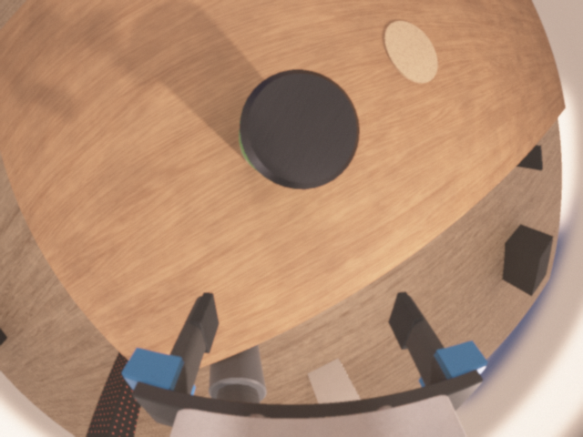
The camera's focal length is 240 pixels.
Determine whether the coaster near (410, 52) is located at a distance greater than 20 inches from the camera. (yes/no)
No
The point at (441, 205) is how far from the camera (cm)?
From where the picture was taken, the point at (441, 205) is about 29.8 centimetres away.
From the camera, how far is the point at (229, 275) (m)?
Measured from the camera, the point at (229, 275) is 0.255 metres away.
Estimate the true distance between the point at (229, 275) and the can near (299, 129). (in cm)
The straight-line distance between the point at (229, 275) and the can near (299, 129) is 19.3 centimetres.
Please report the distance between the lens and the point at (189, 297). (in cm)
Measured from the camera, the point at (189, 297) is 25.2 centimetres away.
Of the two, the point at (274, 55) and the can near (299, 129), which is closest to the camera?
Measured from the camera, the closer of the point at (274, 55) and the can near (299, 129) is the can near (299, 129).
